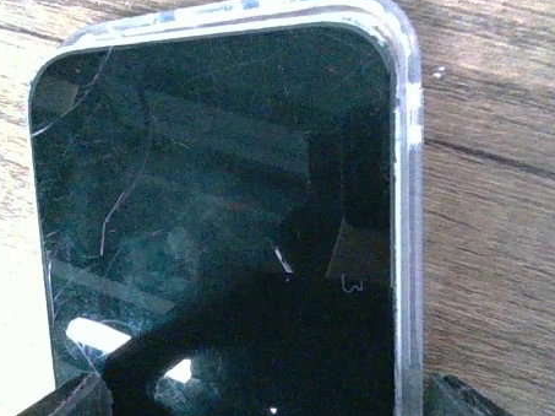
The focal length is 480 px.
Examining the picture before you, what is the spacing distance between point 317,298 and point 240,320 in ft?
0.051

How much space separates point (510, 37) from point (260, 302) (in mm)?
65

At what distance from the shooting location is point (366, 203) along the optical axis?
8.1 centimetres

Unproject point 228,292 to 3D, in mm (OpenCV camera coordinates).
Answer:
(-9, 16, 89)

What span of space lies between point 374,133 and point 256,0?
38 mm

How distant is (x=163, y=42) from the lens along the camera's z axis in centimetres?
8.8

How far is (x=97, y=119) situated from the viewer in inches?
3.64

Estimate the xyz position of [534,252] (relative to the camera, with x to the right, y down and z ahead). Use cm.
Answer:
(4.7, 0.8, 8.9)

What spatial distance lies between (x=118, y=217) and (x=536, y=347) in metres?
0.084

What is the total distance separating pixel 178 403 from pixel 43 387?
0.052 m

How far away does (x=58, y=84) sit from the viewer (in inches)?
3.67

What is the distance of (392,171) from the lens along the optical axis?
0.261 ft

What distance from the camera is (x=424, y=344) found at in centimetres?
9.6

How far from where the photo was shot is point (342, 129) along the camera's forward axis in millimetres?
81

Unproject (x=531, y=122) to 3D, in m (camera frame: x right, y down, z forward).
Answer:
(0.045, -0.015, 0.087)

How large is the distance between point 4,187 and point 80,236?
3.7 centimetres

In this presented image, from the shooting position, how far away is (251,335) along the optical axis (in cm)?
8.8

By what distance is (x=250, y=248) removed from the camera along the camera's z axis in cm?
8.7
